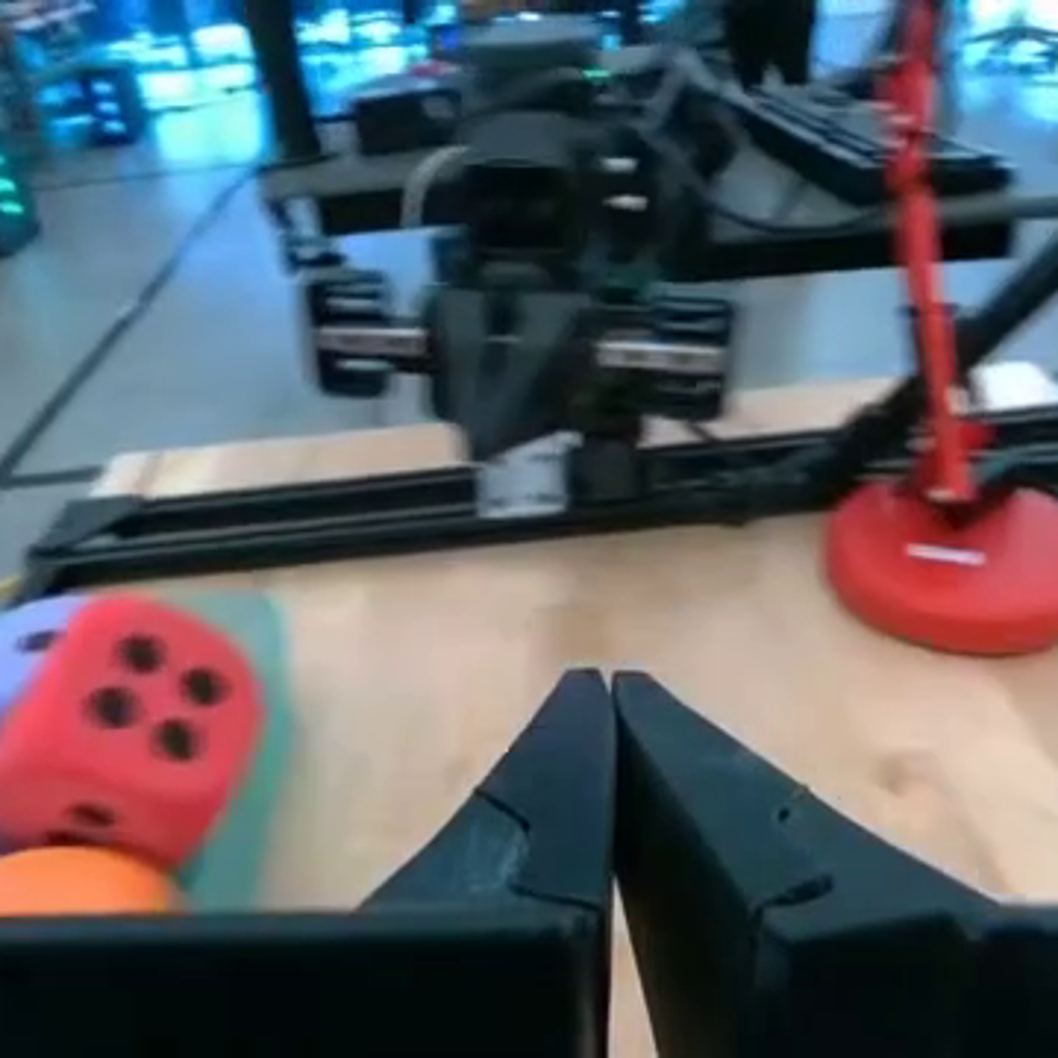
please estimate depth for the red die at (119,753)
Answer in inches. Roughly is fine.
13 inches
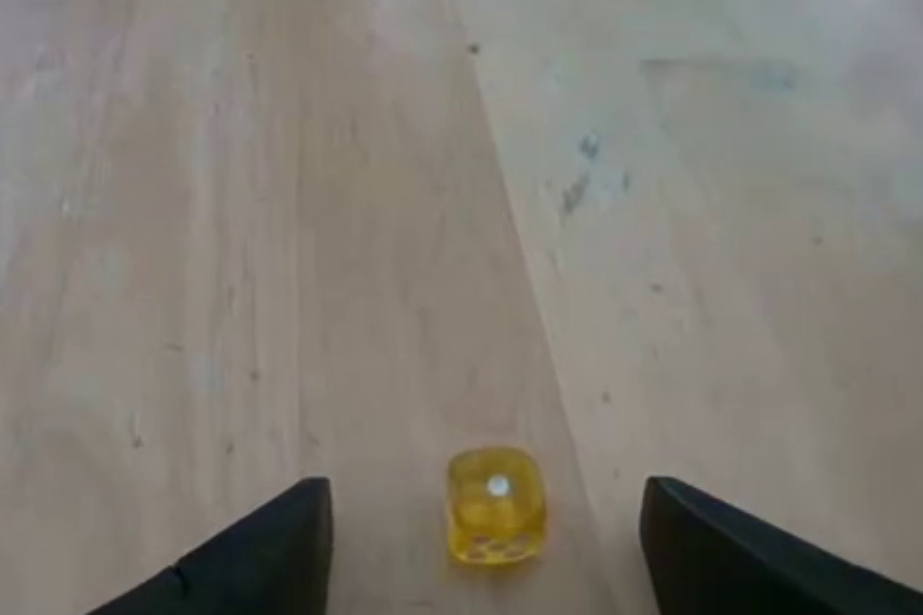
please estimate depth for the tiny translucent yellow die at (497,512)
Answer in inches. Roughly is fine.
4 inches
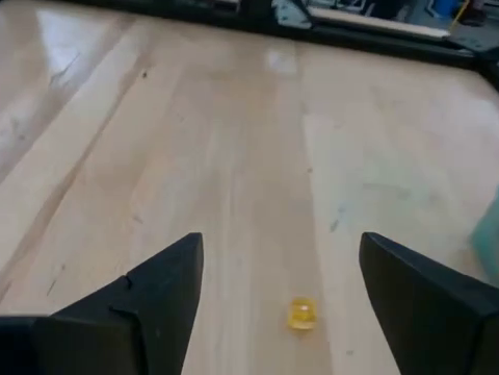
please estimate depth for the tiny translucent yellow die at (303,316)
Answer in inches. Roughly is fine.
8 inches
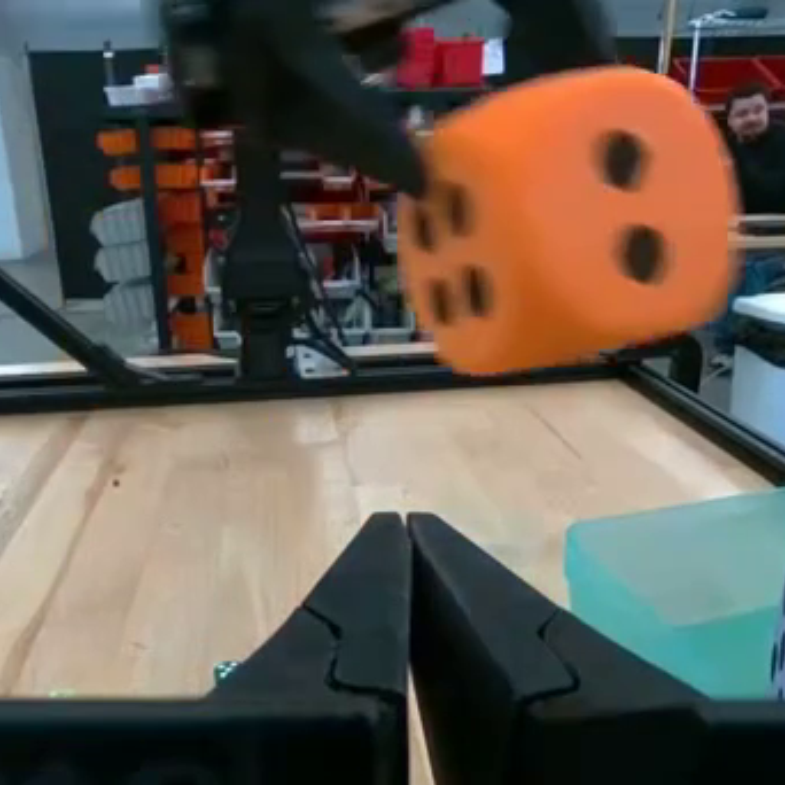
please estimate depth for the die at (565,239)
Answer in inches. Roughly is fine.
8 inches
